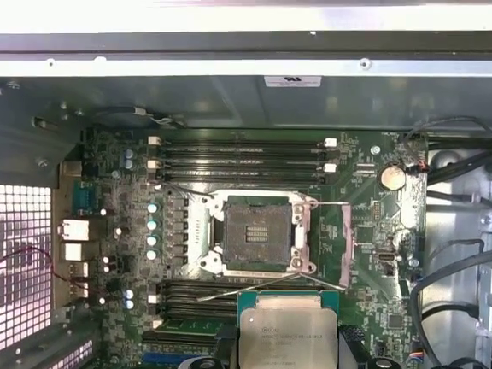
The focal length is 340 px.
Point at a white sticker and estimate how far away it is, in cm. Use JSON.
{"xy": [306, 83], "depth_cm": 18.6}
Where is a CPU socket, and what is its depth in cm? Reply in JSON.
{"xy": [262, 226], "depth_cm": 29.5}
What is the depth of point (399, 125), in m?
0.274
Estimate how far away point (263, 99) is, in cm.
21.8
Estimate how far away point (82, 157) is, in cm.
30.0
